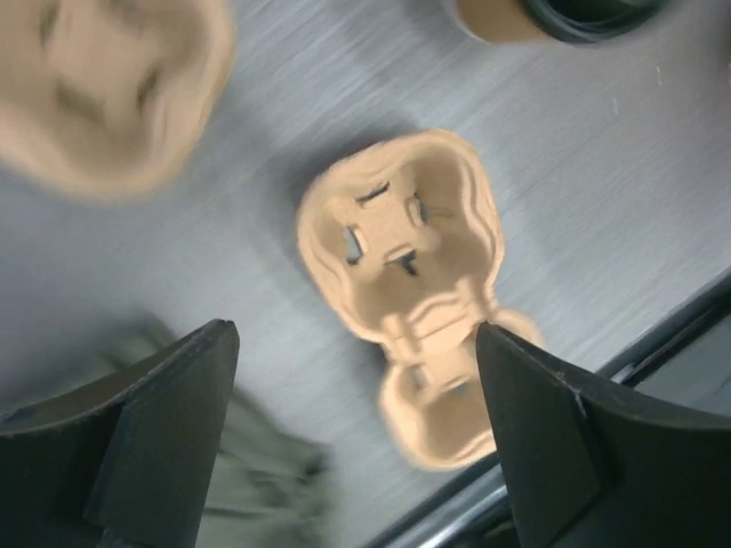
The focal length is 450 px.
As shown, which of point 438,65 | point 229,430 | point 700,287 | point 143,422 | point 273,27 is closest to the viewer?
point 143,422

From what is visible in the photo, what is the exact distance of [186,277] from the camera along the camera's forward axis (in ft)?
0.85

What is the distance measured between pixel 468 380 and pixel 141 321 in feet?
0.71

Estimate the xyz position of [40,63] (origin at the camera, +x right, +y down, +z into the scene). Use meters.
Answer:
(-0.143, -0.094, 0.195)

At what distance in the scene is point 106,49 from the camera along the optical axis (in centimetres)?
20.2

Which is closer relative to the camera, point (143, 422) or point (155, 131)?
point (143, 422)

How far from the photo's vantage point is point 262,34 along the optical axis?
229 mm

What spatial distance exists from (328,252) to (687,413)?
176 millimetres

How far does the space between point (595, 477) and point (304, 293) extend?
0.22 meters

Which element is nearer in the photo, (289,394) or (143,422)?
(143,422)

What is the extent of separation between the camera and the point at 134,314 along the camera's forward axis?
0.848ft

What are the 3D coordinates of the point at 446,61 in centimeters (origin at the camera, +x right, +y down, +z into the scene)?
(4.5, -12.2, 25.3)

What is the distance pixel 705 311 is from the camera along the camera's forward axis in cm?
36.6

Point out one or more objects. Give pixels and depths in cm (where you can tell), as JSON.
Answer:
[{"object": "pulp cup carrier", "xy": [400, 246], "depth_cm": 28.0}, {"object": "olive cloth", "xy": [217, 478]}]

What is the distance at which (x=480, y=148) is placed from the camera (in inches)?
10.79

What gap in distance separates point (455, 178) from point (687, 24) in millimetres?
192

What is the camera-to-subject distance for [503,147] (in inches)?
10.90

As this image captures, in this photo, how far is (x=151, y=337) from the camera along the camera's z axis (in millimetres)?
254
